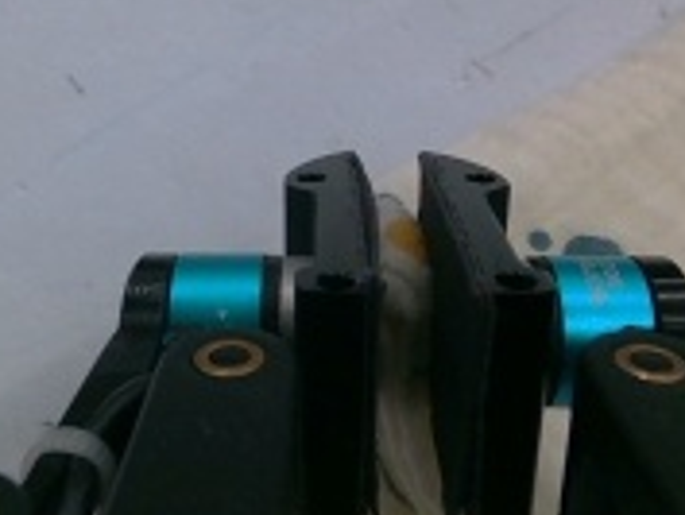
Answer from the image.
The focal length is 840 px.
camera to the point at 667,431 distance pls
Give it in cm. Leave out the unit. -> 6.5
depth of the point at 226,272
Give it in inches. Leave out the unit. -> 3.4
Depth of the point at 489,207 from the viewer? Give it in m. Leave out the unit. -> 0.098
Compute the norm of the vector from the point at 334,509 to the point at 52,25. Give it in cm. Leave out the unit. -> 12.5
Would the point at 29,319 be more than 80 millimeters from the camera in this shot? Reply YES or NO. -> YES
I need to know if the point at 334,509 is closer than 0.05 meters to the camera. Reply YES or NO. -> NO
